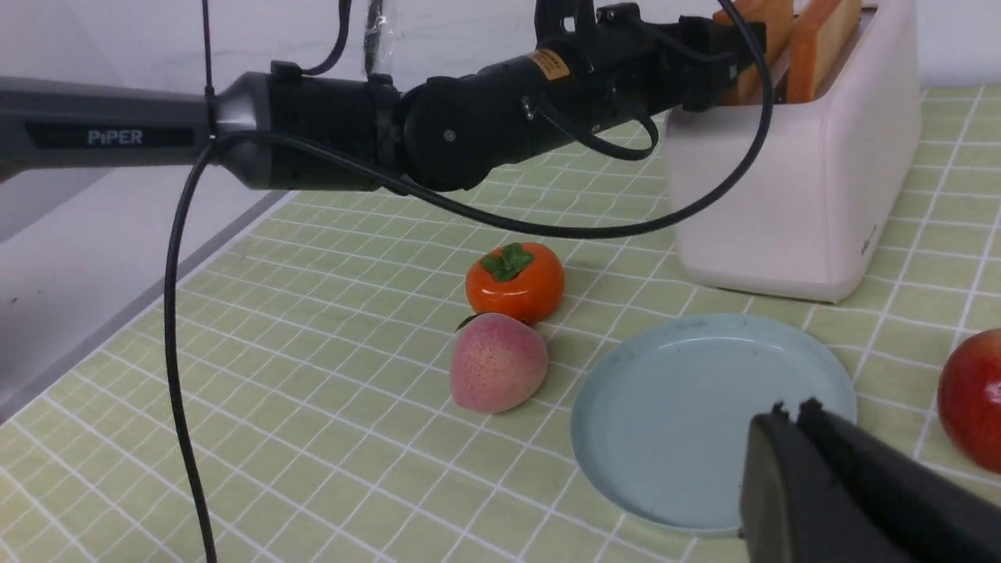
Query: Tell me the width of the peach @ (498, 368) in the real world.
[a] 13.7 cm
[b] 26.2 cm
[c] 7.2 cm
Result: [c]
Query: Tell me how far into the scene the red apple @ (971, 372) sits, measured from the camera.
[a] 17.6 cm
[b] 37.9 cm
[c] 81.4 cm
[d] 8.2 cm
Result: [b]
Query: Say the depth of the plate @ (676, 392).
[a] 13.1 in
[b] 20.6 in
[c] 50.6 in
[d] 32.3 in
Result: [b]
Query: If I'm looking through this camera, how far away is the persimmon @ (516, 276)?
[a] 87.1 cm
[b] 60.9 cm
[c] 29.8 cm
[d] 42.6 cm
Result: [b]
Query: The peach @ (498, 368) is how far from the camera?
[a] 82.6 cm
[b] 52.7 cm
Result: [b]
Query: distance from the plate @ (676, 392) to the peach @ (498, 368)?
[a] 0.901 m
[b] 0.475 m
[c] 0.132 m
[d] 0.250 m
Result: [c]
